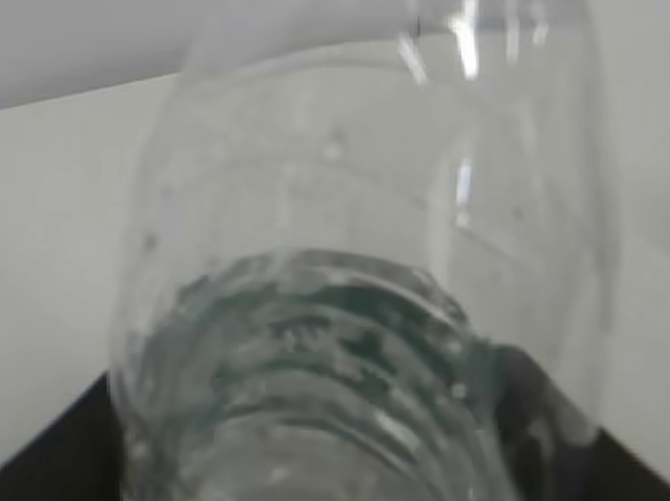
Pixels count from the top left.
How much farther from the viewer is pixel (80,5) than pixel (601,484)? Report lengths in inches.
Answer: Approx. 10.5 inches
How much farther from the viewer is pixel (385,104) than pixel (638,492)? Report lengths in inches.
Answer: Approx. 11.5 inches
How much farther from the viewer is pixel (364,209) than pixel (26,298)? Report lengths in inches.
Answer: Approx. 2.3 inches
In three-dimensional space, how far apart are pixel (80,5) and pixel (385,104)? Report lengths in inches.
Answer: Approx. 5.8 inches
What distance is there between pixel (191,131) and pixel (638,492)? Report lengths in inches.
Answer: Approx. 10.8 inches
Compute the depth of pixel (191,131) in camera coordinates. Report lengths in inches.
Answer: Approx. 13.1 inches
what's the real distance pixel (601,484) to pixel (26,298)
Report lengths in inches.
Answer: Approx. 7.6 inches
